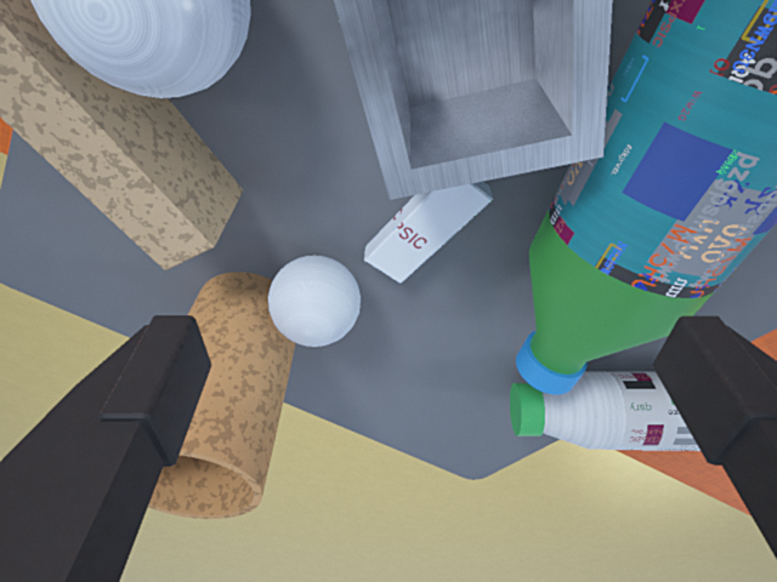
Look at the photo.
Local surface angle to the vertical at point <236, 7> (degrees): 14
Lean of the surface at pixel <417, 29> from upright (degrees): 90
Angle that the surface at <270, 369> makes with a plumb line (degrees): 1
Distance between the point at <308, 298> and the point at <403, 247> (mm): 48
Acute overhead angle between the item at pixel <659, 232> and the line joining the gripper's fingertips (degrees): 79
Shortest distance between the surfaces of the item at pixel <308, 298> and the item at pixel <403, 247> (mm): 9
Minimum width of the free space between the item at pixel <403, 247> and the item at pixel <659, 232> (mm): 22
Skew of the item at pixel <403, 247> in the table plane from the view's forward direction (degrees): 37
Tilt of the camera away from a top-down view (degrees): 42
